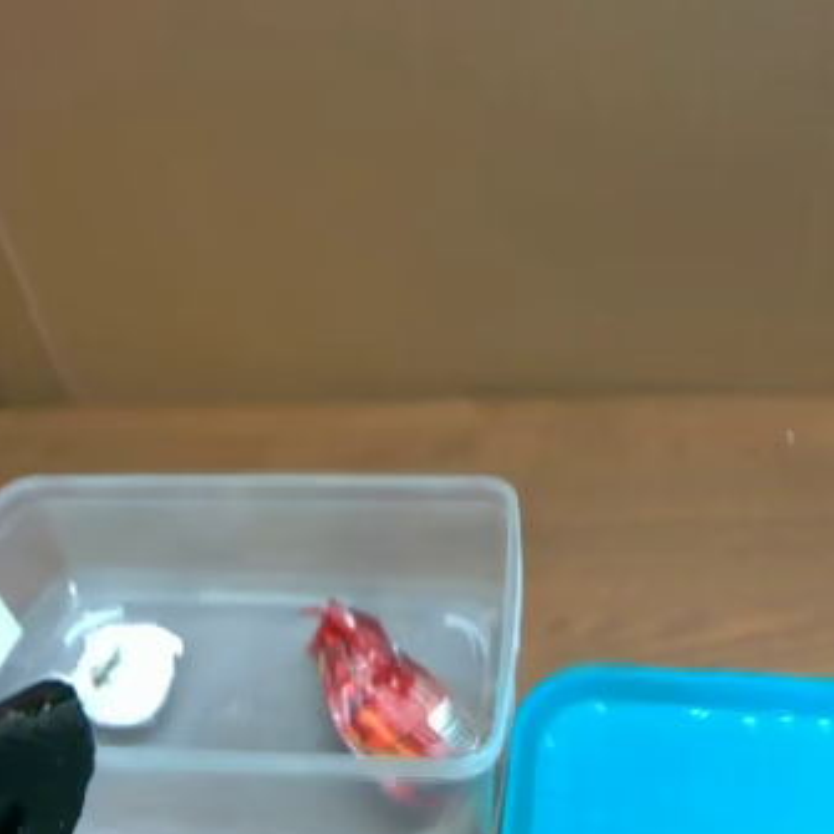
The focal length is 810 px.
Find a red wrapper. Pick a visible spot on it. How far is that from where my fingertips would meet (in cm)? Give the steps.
Where the fingertips would meet: pixel (469, 726), depth ~ 9.5 cm
Red wrapper: pixel (394, 710), depth ~ 43.7 cm
Ahead = object depth - fingertip depth = 43.7 - 9.5 = 34.2 cm
Right of the fingertips ~ -4.4 cm
Down from the fingertips ~ 11.3 cm
Distance = sqrt(ahead**2 + right**2 + down**2) = sqrt(34.2**2 + (-4.4)**2 + 11.3**2) = 36.3 cm
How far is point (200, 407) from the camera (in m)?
0.741
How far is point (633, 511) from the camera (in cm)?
59.1
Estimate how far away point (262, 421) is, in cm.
71.4
